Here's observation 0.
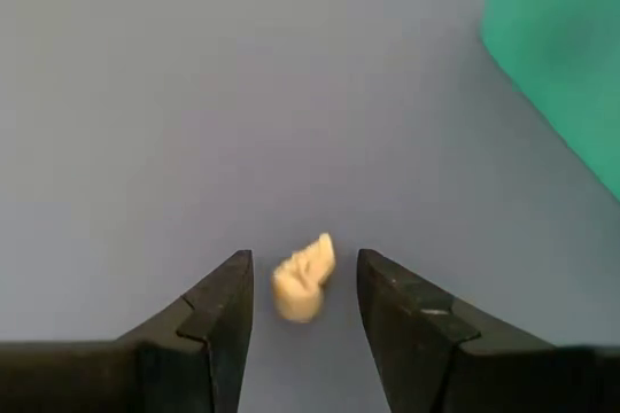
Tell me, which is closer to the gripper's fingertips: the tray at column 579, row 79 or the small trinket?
the small trinket
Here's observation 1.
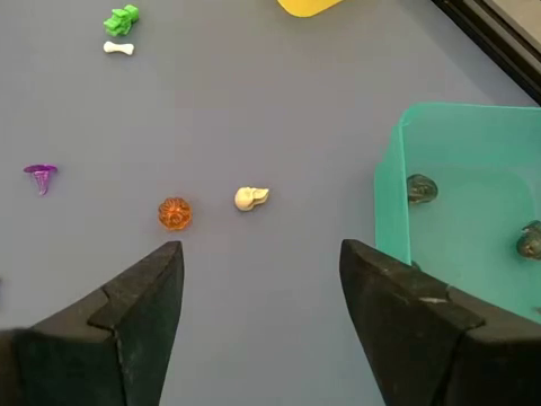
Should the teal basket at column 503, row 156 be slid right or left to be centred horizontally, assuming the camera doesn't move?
left
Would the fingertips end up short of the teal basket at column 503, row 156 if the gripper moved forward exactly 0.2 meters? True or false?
false
